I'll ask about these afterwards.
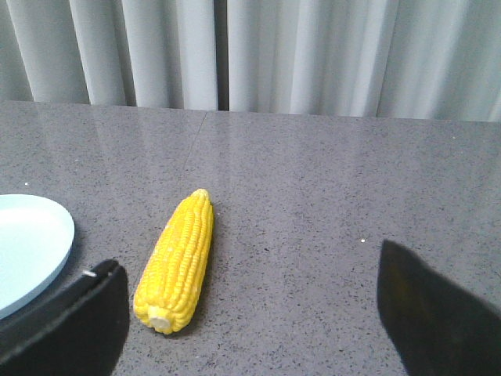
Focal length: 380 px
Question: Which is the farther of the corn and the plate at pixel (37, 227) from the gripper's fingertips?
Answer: The plate.

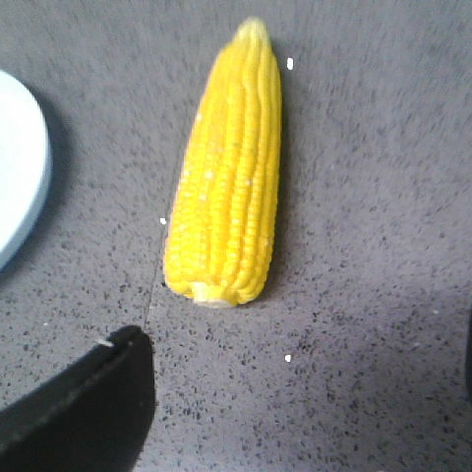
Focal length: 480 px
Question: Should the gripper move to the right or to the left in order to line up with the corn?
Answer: Left.

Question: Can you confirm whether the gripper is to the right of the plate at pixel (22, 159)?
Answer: Yes.

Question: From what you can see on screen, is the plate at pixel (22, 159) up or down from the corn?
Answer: Up.

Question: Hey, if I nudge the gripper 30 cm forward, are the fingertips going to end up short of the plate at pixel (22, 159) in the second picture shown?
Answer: No.

